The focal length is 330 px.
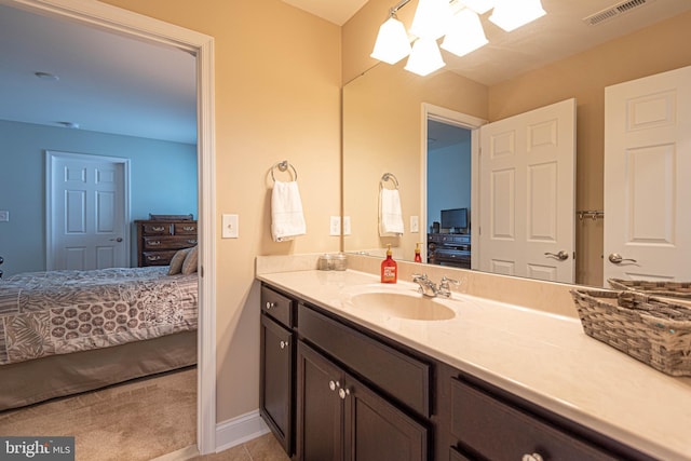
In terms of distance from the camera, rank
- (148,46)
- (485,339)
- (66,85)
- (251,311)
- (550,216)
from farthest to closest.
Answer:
(66,85), (148,46), (251,311), (550,216), (485,339)

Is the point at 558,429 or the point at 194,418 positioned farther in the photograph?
the point at 194,418

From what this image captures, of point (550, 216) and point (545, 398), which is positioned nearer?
point (545, 398)

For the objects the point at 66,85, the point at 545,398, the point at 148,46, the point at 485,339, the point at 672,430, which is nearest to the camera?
the point at 672,430

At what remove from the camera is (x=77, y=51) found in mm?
2430

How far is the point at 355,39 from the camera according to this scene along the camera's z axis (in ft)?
6.49

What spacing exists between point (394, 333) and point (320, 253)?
1.19 m

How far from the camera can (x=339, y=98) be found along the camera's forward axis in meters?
2.08

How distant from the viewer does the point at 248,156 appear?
1.75 meters

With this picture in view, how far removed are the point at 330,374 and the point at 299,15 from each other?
1926 mm

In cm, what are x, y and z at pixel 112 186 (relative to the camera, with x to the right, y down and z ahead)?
(-335, -64, 473)

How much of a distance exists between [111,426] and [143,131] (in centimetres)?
392

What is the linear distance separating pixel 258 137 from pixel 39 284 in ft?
7.24

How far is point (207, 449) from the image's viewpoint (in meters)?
1.62

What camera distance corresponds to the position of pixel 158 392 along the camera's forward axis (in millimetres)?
2244

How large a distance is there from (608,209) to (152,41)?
75.9 inches

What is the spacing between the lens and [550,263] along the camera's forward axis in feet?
3.60

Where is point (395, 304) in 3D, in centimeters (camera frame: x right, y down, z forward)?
(21, 32, 139)

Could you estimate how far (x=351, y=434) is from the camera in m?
1.05

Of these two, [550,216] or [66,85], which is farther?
[66,85]

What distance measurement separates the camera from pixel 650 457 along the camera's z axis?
0.45 m

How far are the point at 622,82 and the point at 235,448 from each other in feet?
7.08

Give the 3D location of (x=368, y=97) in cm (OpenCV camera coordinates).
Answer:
(14, -79, 196)
